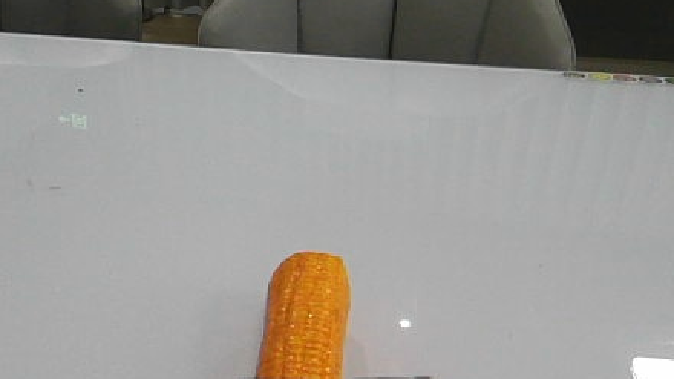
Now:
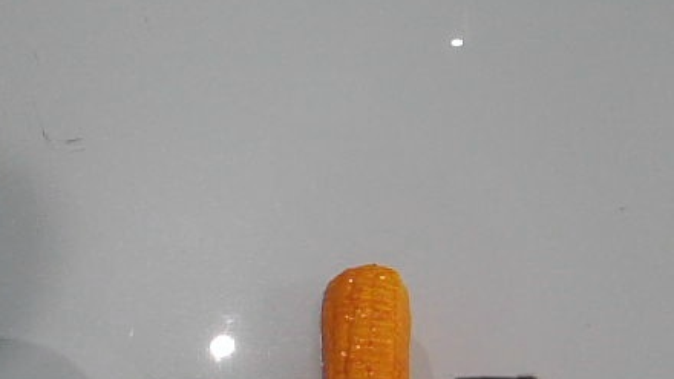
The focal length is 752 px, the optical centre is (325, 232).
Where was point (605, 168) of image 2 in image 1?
[528, 241]
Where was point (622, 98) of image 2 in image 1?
[542, 202]
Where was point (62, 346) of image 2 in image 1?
[14, 315]
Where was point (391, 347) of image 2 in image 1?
[331, 301]
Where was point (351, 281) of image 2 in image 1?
[300, 257]
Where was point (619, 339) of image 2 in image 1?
[539, 347]
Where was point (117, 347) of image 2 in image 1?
[67, 320]
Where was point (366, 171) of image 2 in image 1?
[319, 226]
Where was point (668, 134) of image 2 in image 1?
[581, 225]
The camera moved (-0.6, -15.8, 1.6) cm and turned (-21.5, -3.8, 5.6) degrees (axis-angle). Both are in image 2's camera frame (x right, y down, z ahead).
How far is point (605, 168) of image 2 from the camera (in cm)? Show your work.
In image 1: (528, 241)
Lens distortion: small
Without the rotation = (528, 241) rotated by (21.5, 3.8, -5.6) degrees = (586, -82)
Shift in y = -82 - 168 = -250 px
Pixels from centre = -82 - 232 = -314 px
Depth = (focal length * move down - pixels from centre * move ahead) / shift = (752 * (-15.8) - (-314) * 1.6) / (-250) = (-11881.6 - (-502.4)) / (-250) = -11379.2 / (-250) = 45.5 cm
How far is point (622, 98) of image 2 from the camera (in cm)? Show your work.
In image 1: (542, 202)
Lens distortion: small
Without the rotation = (542, 202) rotated by (21.5, 3.8, -5.6) degrees = (603, -131)
Shift in y = -131 - 98 = -229 px
Pixels from centre = -131 - 232 = -363 px
Depth = (focal length * move down - pixels from centre * move ahead) / shift = (752 * (-15.8) - (-363) * 1.6) / (-229) = (-11881.6 - (-580.8)) / (-229) = -11300.8 / (-229) = 49.3 cm
